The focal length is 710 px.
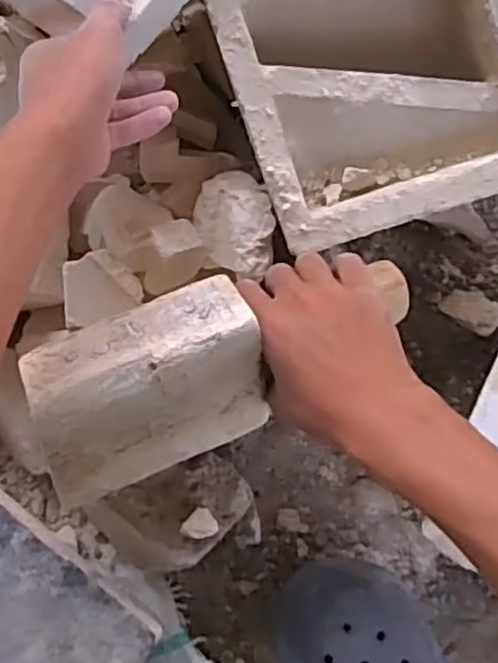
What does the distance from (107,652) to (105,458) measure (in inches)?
5.90

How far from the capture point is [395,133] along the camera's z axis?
482 millimetres

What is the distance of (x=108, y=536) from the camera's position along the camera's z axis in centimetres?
57.1

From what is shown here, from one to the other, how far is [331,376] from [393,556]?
262mm

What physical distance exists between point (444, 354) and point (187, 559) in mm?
260

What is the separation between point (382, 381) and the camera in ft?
1.318

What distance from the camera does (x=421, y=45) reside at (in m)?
0.491

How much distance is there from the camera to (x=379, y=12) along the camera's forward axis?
1.561ft

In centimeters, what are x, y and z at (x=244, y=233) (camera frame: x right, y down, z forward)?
(-0.3, -7.0, 49.6)

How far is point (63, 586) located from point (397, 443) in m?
0.260

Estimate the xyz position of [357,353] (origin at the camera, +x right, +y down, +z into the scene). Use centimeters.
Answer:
(5.9, 0.9, 41.2)

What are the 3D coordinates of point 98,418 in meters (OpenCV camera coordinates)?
(-0.086, 0.046, 0.413)

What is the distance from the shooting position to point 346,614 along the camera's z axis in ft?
1.780

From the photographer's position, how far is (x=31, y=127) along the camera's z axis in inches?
12.83

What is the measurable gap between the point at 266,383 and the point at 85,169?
180 millimetres

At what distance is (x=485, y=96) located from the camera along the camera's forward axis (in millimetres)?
470

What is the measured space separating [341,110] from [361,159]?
0.043 metres

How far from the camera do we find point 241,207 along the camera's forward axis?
1.642ft
